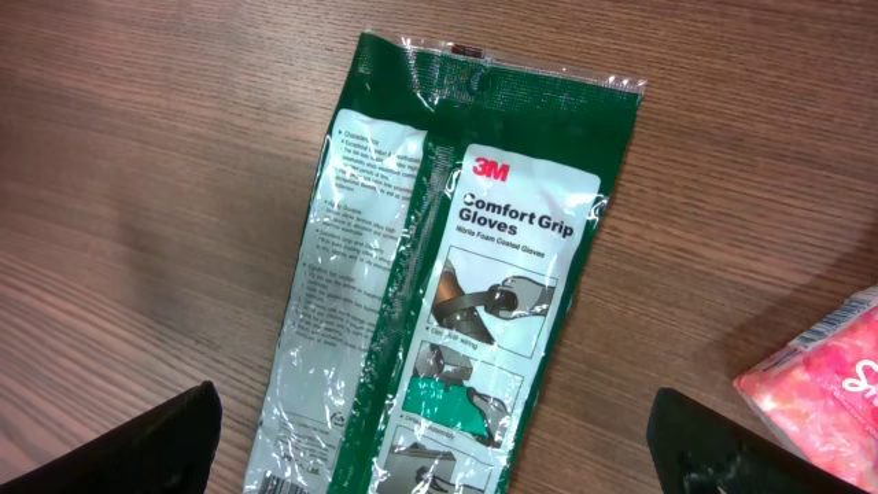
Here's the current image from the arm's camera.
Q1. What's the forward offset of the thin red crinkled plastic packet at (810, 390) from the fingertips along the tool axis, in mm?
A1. 54mm from the fingertips.

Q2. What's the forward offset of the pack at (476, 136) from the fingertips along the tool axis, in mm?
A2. 138mm from the fingertips.

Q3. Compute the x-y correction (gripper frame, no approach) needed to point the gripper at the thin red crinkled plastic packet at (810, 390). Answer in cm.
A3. Move 13.7cm to the right and 4.4cm down.

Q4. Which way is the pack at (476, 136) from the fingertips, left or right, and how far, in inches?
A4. Something like 0.7in to the right.

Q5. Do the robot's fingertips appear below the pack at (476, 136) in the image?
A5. Yes.

